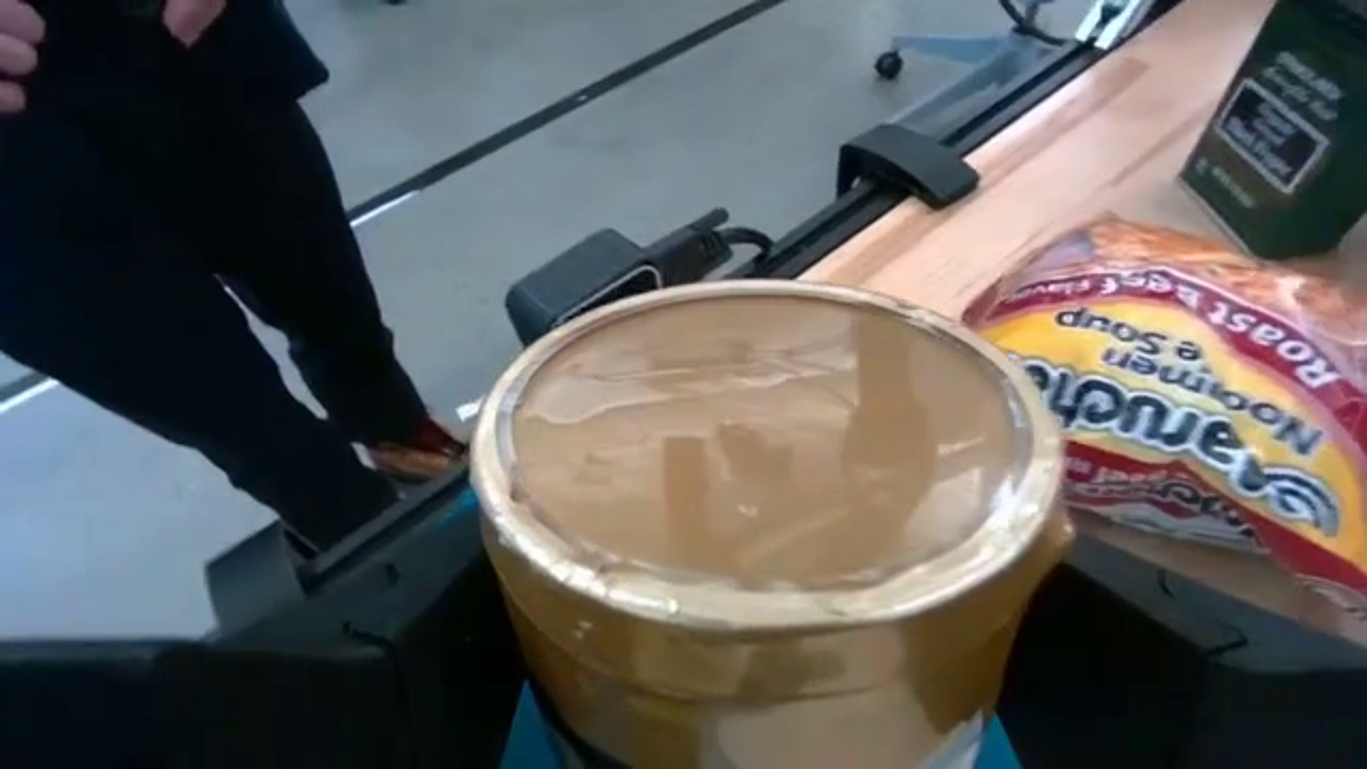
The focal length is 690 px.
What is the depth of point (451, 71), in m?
2.03
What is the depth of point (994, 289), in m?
0.24
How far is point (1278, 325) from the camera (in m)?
0.18
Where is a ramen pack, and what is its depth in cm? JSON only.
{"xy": [1188, 349], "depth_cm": 17.8}
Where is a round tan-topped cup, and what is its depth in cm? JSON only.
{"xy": [765, 471], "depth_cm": 7.6}
